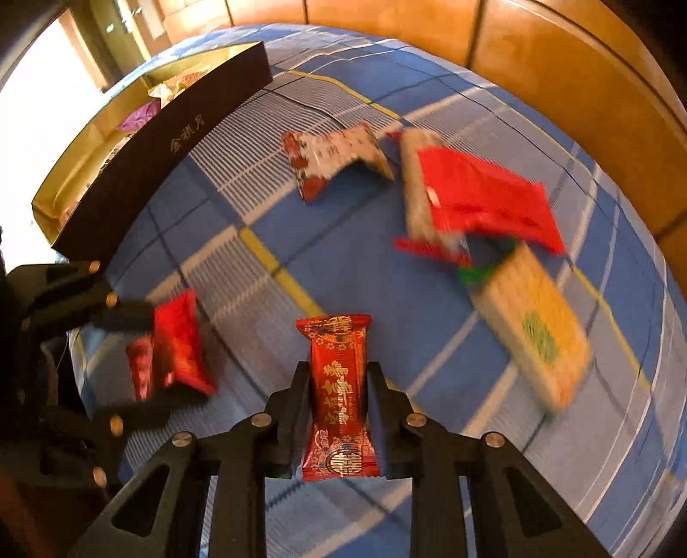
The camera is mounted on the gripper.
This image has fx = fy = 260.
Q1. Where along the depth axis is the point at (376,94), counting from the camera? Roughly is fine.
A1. Along the camera's viewing axis, the point at (376,94) is 19 centimetres out.

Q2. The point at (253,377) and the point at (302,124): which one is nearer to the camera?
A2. The nearer to the camera, of the point at (253,377) and the point at (302,124), is the point at (253,377).

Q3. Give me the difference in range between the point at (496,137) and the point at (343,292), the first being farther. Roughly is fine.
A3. Measured from the camera, the point at (496,137) sits behind the point at (343,292) by 4 centimetres.

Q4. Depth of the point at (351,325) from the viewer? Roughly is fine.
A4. As far as I can tell, the point at (351,325) is 11 centimetres from the camera.

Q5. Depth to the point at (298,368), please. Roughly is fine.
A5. From the lens, the point at (298,368) is about 11 centimetres away.

